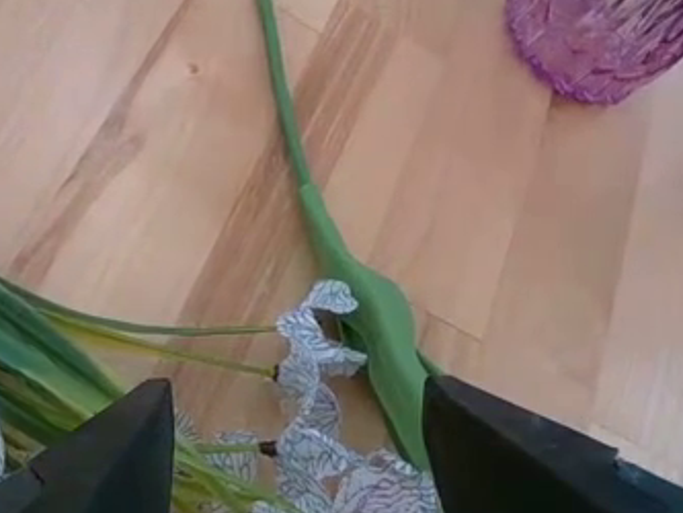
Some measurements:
### If I'm looking through this camera, how far away is the spot at pixel (105, 222), in millimetres? Just the number.
193

### If I'm looking through this camera, how far away is the spot at pixel (249, 333), in millimetres? Just the number.
201

### If I'm looking through this camera, how far away is the spot at pixel (388, 384), in millimetres? Just the number.
193

### If I'm looking through this camera, how far away is the spot at pixel (7, 54), in millimetres? Just the number.
197

### If I'm looking through this camera, how far away is the spot at pixel (173, 103), in millimetres? Just the number.
217

### If I'm looking through this camera, how far away is the spot at pixel (23, 286), in millimetres? Just the number.
175

### If I'm looking through this camera, how far away is the spot at pixel (5, 189), in millimetres? Just the number.
182

